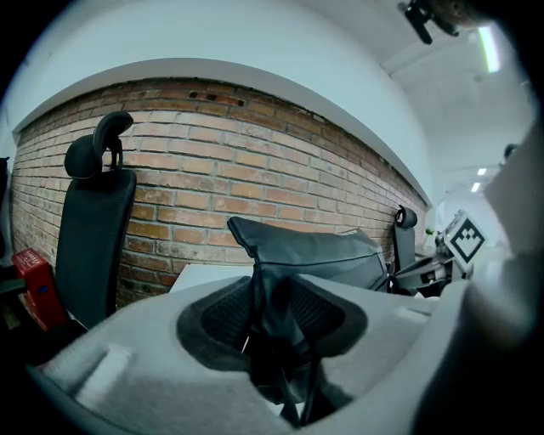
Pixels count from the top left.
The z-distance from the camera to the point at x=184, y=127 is 34.2cm.
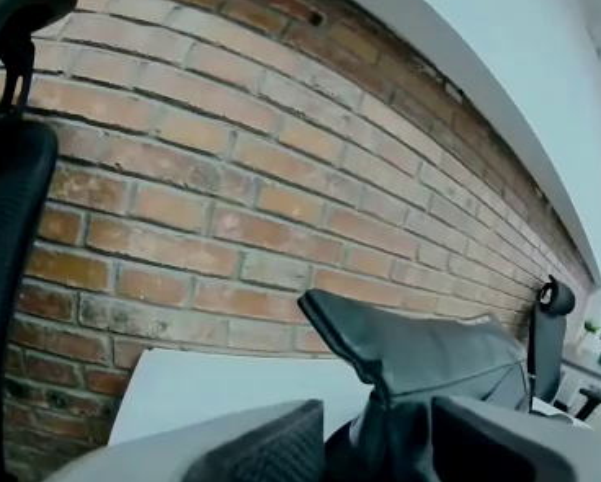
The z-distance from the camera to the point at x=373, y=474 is 6.4cm.
